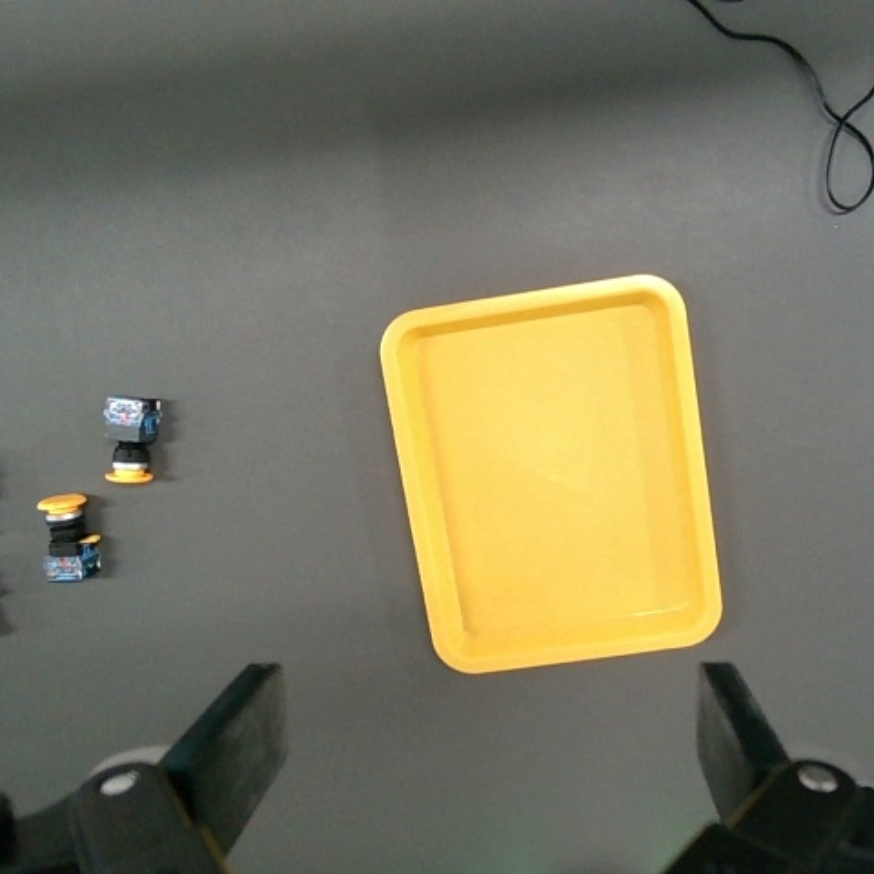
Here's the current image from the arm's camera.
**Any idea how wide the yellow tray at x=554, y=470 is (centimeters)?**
26.9 centimeters.

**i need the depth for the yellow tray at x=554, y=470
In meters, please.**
0.651 meters.

